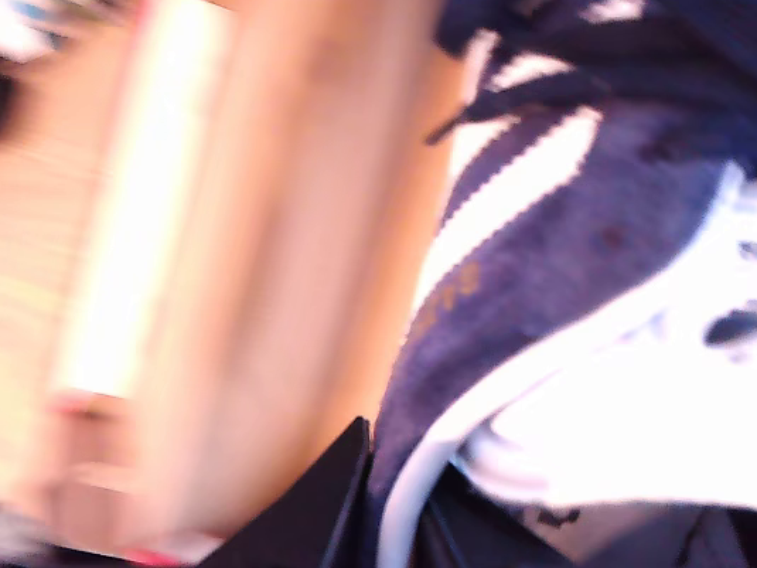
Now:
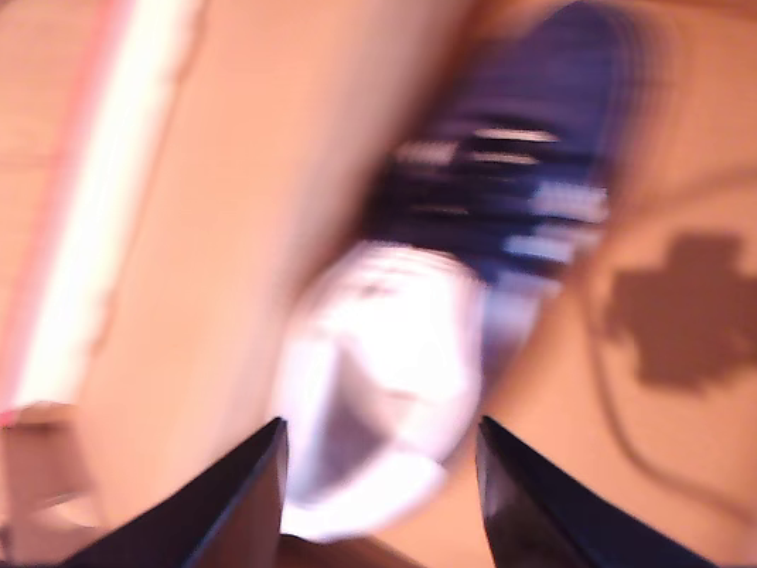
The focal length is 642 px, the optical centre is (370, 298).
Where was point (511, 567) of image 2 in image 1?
on the gripper
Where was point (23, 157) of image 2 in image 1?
[77, 184]
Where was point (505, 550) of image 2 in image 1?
on the gripper
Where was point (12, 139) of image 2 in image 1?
[69, 169]
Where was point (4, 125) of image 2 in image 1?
[65, 157]
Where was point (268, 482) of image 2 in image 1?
on the gripper
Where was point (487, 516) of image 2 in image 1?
on the gripper
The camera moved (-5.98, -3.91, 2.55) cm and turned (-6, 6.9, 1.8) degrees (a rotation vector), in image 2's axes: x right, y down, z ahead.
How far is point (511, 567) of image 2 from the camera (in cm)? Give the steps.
In image 1: it moves with the camera, so can't triangulate
Depth by eye ~ 10.8 cm
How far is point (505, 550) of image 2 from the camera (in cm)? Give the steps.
In image 1: it moves with the camera, so can't triangulate
Depth by eye ~ 11.0 cm
